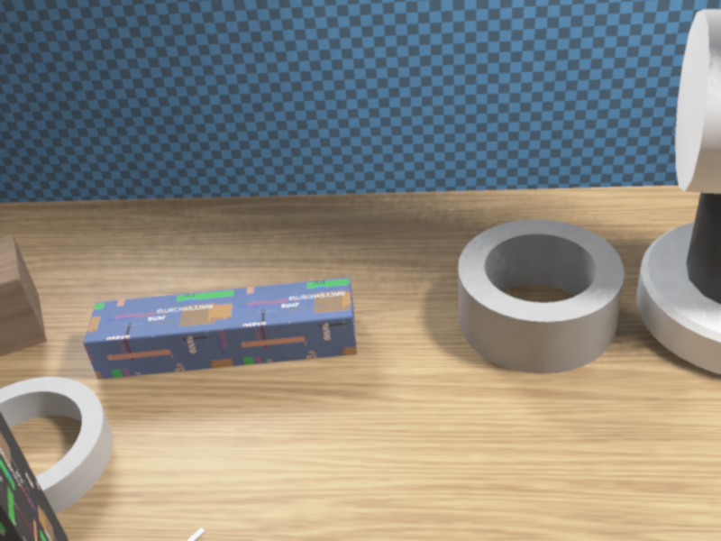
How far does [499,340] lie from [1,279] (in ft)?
1.161

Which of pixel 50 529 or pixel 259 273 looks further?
pixel 259 273

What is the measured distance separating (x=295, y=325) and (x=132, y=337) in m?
0.112

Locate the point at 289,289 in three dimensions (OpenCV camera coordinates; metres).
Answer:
(-0.051, 0.014, 0.597)

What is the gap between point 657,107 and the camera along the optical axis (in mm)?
886

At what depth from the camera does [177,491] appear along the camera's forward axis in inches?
20.19

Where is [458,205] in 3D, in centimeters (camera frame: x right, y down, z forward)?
(8.5, -5.7, 72.5)

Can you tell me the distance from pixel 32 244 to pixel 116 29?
276 millimetres

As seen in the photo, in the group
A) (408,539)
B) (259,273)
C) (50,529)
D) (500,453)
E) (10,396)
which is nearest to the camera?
(50,529)

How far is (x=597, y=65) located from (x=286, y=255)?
404 mm

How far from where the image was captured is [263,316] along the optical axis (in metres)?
0.577

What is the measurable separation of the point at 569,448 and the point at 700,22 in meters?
0.265

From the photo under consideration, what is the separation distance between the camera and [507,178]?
37.64 inches

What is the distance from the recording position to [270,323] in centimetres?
57.1

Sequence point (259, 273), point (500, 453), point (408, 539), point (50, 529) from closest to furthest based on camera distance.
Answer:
point (50, 529) → point (408, 539) → point (500, 453) → point (259, 273)

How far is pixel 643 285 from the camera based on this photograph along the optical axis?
58.1cm

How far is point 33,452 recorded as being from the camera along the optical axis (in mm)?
548

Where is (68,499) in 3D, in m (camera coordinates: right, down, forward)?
(-0.179, 0.139, 0.508)

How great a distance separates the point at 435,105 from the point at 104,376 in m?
0.482

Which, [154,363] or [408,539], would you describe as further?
[154,363]

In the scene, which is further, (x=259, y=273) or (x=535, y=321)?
(x=259, y=273)

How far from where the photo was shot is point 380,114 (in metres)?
0.918

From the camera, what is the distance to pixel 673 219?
68.3cm
